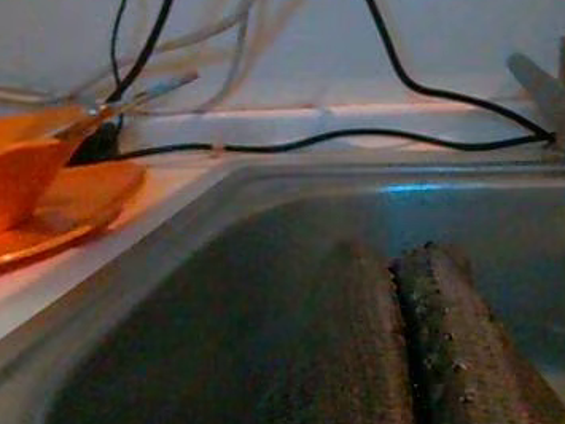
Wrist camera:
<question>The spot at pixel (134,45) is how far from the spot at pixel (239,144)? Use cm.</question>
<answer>Around 12.5 cm.</answer>
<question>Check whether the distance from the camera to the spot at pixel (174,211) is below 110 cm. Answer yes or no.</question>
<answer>Yes.</answer>
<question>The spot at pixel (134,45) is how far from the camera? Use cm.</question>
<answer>57.8 cm.</answer>
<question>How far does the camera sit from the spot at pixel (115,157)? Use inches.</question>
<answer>Approximately 23.6 in.</answer>
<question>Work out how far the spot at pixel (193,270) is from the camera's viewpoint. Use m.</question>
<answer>About 0.380 m.</answer>
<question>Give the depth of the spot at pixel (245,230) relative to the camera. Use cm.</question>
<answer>That's 43.6 cm.</answer>
